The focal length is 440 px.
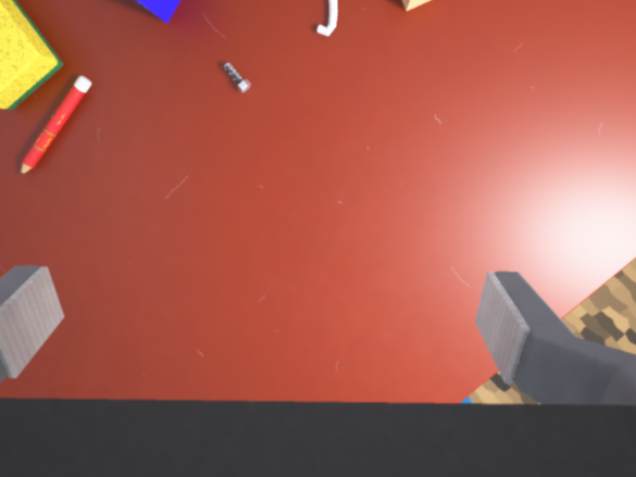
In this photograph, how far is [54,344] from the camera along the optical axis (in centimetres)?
40.1

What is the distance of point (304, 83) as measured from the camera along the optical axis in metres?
0.35

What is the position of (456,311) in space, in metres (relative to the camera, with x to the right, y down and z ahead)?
(0.117, 0.062, 0.370)

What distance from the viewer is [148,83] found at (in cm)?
35.7

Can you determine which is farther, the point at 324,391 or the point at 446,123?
the point at 324,391

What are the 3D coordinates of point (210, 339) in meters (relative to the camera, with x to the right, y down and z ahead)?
(-0.097, 0.091, 0.390)

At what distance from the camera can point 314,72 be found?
1.137 ft

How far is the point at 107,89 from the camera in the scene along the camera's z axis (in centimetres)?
36.0

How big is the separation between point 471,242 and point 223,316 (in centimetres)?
22.2

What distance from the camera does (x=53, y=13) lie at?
0.35 meters

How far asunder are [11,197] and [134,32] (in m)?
0.18

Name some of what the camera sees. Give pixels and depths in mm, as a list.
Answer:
- pen [55, 123]: 358 mm
- sponge [2, 47]: 329 mm
- bolt [237, 78]: 345 mm

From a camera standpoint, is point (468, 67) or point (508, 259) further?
point (508, 259)

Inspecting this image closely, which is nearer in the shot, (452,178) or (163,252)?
(452,178)

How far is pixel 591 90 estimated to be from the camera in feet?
1.10

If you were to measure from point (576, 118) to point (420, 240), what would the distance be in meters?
0.15

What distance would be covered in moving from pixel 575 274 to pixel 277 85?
287 millimetres

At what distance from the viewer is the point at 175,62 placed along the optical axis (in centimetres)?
35.3
